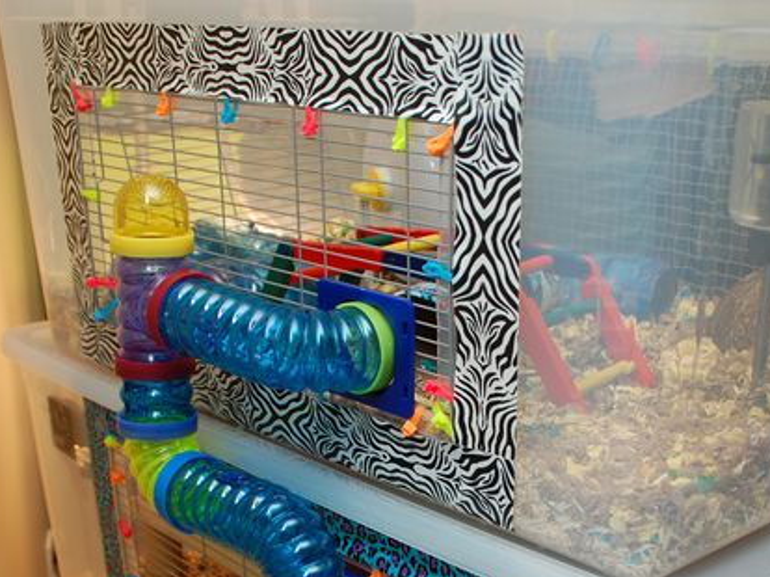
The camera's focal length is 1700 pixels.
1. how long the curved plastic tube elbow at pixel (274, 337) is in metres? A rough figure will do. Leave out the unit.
0.2
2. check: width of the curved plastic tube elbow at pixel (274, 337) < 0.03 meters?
No.
